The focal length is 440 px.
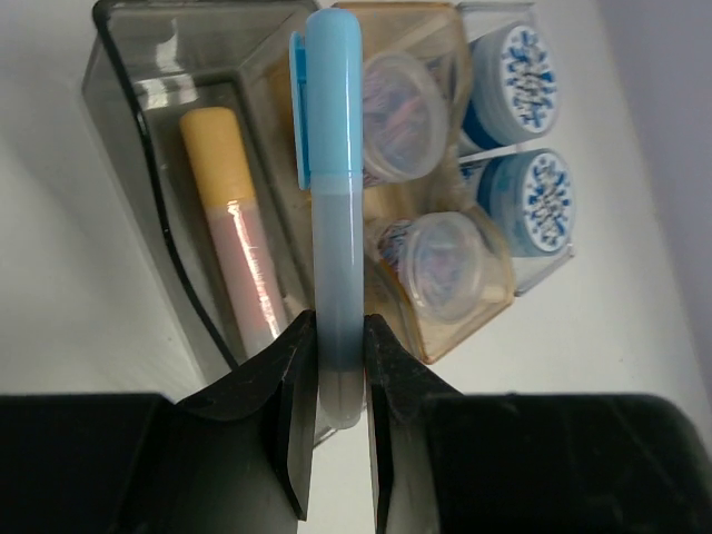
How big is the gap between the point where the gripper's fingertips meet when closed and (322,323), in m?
0.030

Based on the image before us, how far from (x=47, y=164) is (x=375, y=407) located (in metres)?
0.182

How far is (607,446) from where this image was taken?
0.105 ft

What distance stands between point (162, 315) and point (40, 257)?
0.050m

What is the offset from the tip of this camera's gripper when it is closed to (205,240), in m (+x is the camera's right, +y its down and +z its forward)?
(-0.063, -0.031, 0.046)

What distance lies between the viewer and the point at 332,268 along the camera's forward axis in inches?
4.44

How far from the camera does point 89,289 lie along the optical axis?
171 millimetres

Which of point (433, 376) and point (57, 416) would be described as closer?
point (57, 416)

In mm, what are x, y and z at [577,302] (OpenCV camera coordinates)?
(219, 29, 433)

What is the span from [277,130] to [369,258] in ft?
0.249

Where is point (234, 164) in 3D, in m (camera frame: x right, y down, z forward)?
(-0.053, -0.046, 0.184)

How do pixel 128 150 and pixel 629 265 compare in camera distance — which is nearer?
pixel 128 150

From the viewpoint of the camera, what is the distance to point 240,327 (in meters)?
0.197

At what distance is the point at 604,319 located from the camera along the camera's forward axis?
18.66 inches

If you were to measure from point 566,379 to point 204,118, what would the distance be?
1.307 feet

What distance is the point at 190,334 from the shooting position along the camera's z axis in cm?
19.6

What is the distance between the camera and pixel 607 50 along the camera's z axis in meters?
0.475

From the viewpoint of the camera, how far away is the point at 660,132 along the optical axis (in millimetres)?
526

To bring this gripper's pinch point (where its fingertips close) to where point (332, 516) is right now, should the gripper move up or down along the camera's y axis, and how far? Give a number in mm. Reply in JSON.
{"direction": "down", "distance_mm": 121}

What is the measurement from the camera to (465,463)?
0.031m

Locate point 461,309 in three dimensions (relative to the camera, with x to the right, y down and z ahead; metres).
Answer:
(0.052, 0.019, 0.224)

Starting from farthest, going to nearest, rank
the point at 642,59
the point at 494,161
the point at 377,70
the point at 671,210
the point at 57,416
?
1. the point at 671,210
2. the point at 642,59
3. the point at 494,161
4. the point at 377,70
5. the point at 57,416

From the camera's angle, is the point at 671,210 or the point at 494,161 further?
the point at 671,210

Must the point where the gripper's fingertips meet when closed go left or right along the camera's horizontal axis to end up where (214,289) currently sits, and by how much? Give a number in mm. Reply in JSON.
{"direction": "left", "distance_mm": 60}

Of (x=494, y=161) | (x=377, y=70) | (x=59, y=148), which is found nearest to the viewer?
(x=59, y=148)

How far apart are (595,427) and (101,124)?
0.197m

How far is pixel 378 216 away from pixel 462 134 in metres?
0.067
